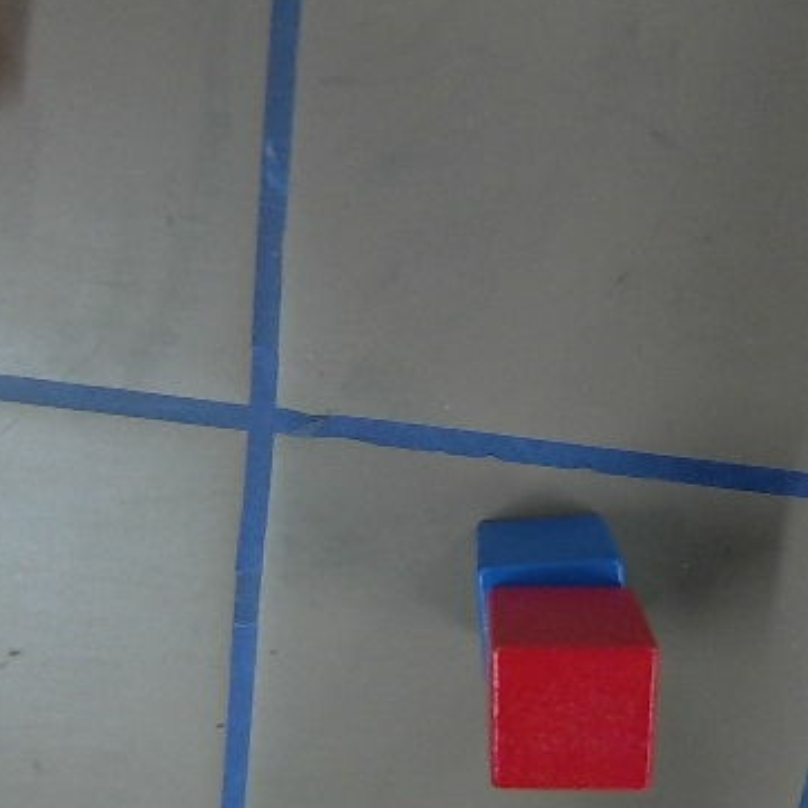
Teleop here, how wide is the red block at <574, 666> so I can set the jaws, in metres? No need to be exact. Approximately 0.05 metres.
